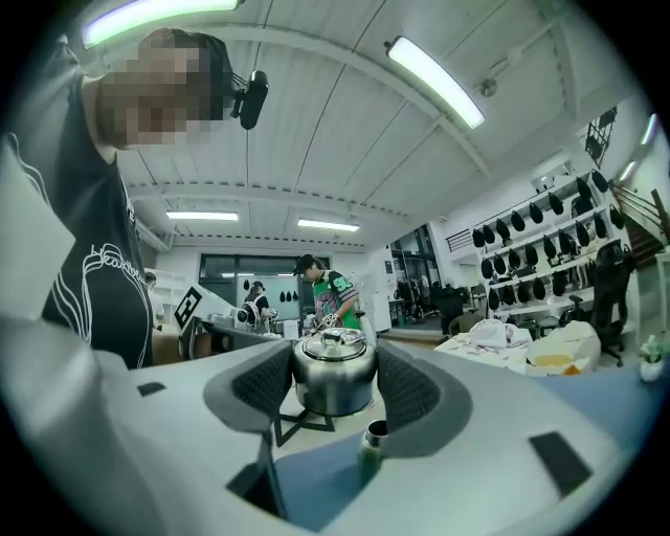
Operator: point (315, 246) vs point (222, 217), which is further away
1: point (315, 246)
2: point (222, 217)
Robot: 1
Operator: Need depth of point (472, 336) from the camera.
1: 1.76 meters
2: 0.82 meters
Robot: 2
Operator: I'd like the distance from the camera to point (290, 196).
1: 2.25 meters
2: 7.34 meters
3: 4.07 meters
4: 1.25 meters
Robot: 1
